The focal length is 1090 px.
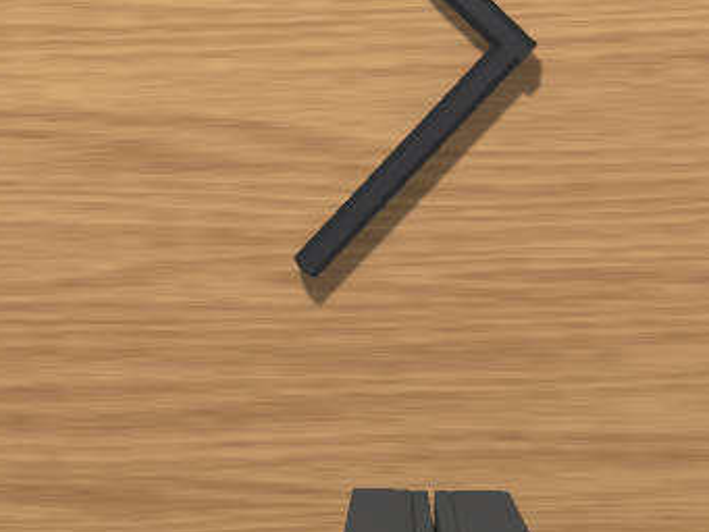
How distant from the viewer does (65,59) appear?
0.735 feet

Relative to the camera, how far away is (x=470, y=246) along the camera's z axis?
224mm

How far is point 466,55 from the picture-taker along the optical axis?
218mm

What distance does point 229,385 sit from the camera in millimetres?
234

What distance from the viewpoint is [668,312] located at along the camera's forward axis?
0.22 meters

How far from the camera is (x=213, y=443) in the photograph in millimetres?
236

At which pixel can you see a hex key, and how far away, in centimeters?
[435,123], 21.5 centimeters

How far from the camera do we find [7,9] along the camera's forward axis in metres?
0.22

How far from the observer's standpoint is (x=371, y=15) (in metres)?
0.22
